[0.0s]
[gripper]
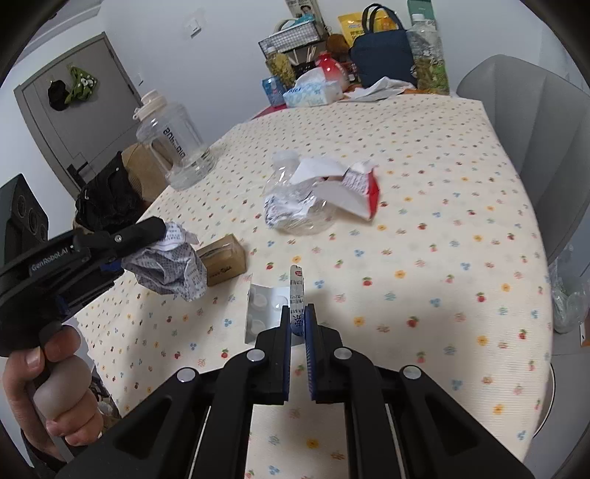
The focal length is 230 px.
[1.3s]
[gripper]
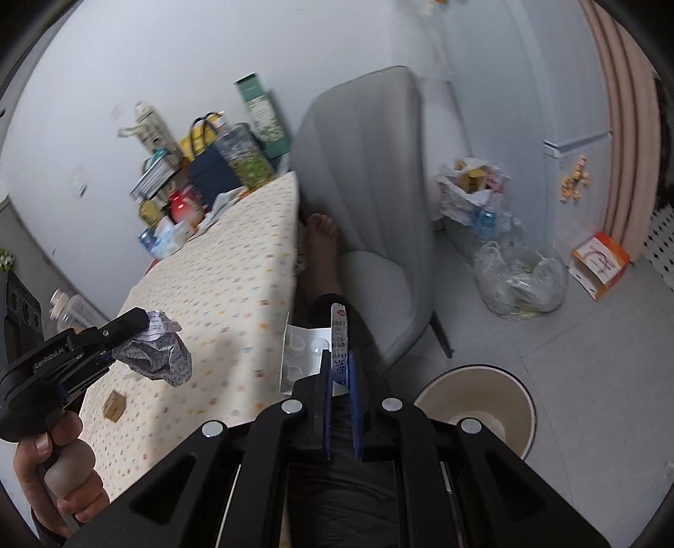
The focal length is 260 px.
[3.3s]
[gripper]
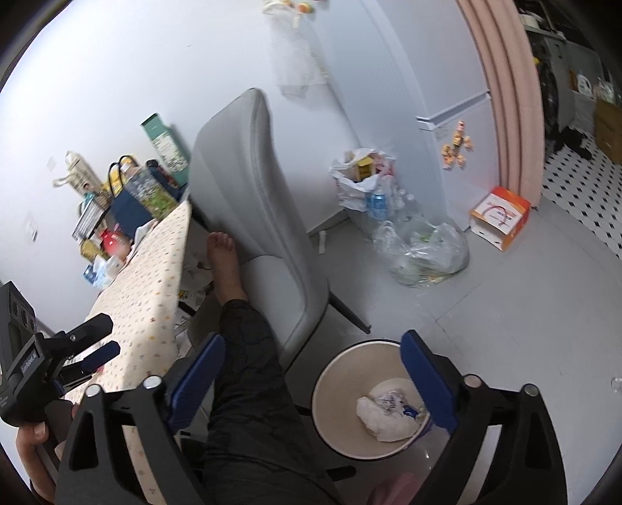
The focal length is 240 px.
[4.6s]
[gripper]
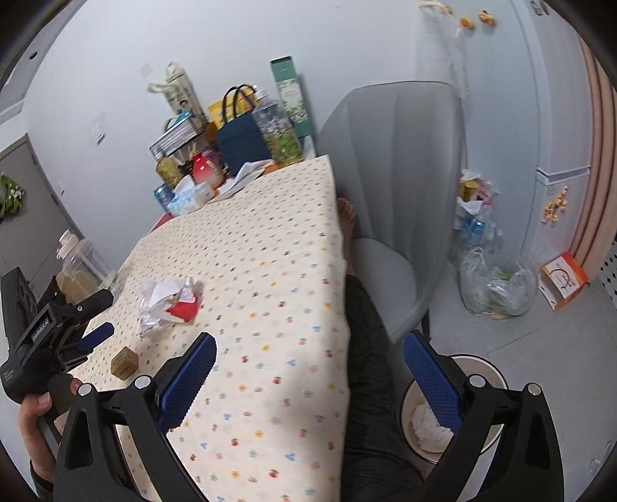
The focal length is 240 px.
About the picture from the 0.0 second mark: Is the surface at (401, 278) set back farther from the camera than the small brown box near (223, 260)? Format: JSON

{"value": false}

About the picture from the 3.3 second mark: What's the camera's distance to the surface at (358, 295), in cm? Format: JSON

{"value_cm": 103.2}

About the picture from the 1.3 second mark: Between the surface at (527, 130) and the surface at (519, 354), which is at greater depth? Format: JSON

{"value": "surface at (519, 354)"}

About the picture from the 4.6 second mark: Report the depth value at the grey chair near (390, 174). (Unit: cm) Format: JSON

{"value_cm": 55.8}

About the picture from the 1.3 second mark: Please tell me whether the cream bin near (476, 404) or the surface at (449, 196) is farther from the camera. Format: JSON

{"value": "surface at (449, 196)"}

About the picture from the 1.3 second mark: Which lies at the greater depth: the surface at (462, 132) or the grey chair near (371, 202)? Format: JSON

{"value": "surface at (462, 132)"}

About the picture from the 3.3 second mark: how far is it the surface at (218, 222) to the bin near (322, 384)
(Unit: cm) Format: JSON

{"value_cm": 56.5}

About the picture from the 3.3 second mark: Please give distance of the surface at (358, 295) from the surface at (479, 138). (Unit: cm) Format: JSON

{"value_cm": 85.0}

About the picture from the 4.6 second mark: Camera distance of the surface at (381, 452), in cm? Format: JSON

{"value_cm": 21.3}

